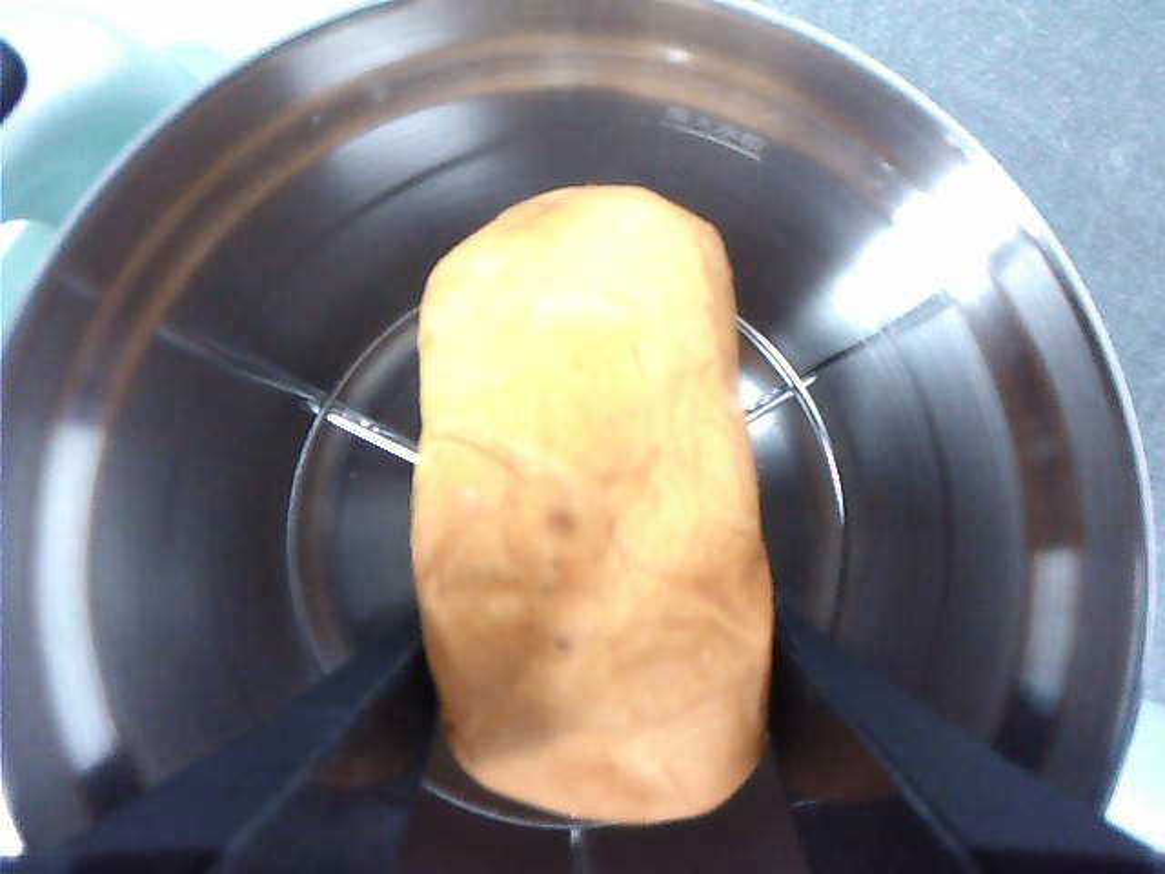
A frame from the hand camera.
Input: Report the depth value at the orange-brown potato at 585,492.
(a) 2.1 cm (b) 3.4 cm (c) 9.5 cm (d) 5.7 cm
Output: c
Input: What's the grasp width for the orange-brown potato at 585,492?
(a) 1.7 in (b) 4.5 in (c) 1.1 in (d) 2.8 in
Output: a
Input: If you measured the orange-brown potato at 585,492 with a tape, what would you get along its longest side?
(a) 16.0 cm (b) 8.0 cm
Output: b
